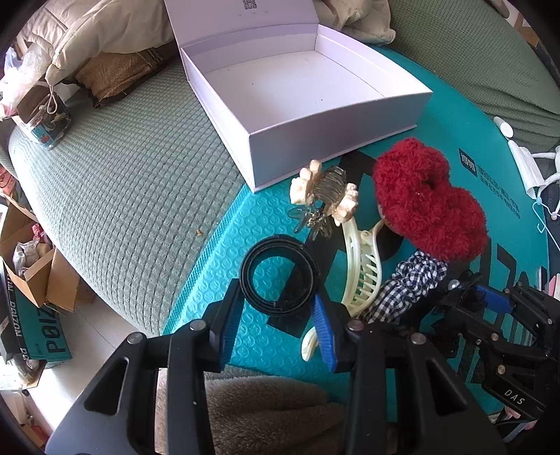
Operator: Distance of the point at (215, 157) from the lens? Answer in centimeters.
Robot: 22.2cm
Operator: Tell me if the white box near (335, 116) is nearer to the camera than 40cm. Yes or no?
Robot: yes
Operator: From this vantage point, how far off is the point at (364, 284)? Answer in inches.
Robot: 6.0in
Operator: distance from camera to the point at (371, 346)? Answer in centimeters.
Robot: 6.4cm
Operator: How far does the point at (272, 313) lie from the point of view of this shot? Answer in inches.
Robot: 4.5in
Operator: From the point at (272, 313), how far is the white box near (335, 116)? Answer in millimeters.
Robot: 160mm
